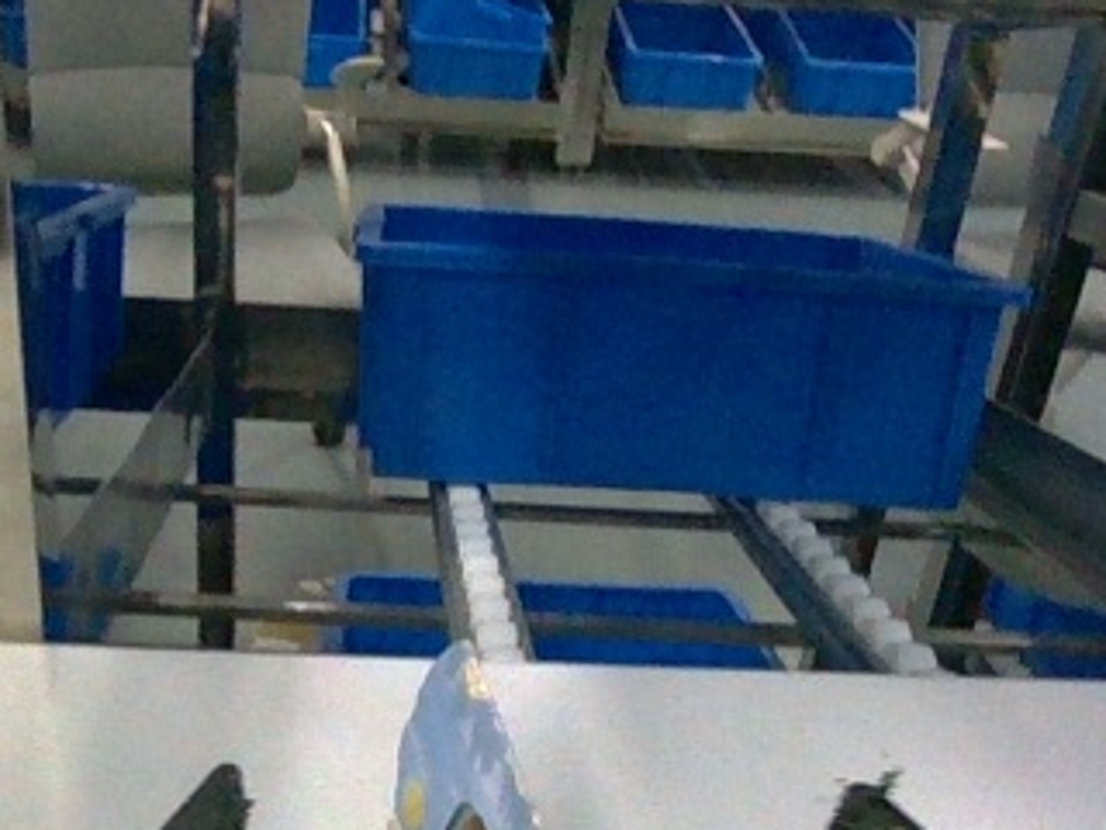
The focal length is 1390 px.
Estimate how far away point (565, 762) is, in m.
0.54
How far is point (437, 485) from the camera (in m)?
1.02
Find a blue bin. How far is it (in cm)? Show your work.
Position in the image: (544, 351)
Endpoints: (361, 338), (981, 381)
Size in pixels = √((981 − 361)² + (381 − 338)²) = 621 px
True size ≈ 44.6 cm
Distance = focal length × true size ÷ size in pixels = 1390 × 44.6 ÷ 621 = 99.8 cm
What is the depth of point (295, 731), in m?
0.54
